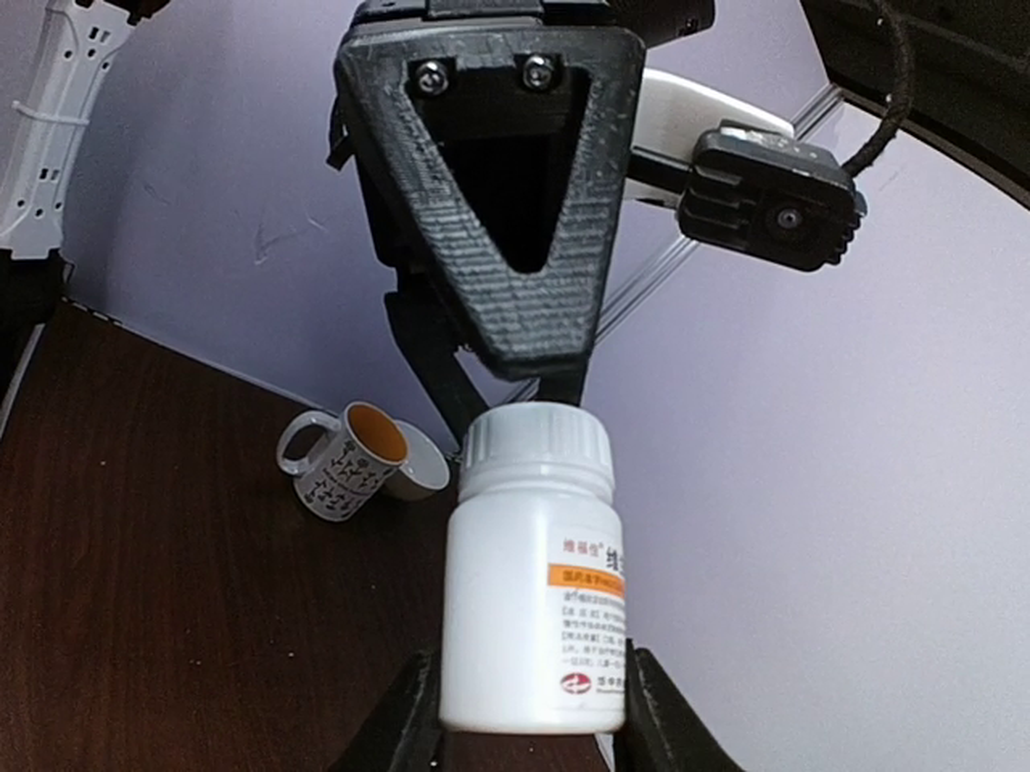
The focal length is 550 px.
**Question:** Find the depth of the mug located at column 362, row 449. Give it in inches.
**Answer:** 21.2 in

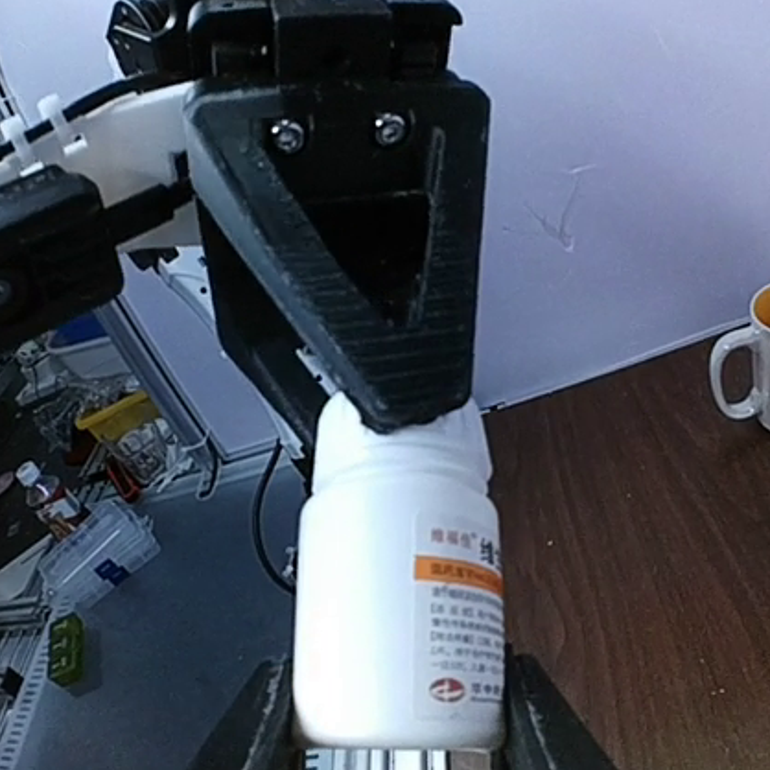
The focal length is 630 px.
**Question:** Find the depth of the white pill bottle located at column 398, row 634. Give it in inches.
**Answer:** 2.9 in

